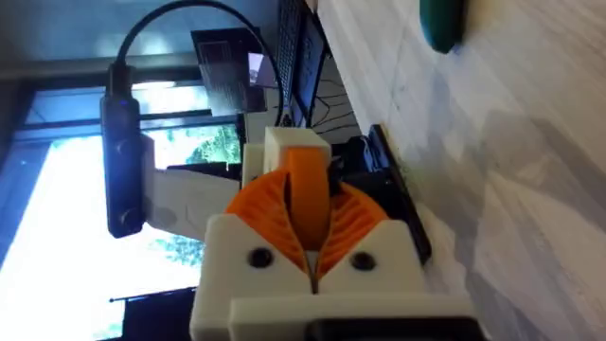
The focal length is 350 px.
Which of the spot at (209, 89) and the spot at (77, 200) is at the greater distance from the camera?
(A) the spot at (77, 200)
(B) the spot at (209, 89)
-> A
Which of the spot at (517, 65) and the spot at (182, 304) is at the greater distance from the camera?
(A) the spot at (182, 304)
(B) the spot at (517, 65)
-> A
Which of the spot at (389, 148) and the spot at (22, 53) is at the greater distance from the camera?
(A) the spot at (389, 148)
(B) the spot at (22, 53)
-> B
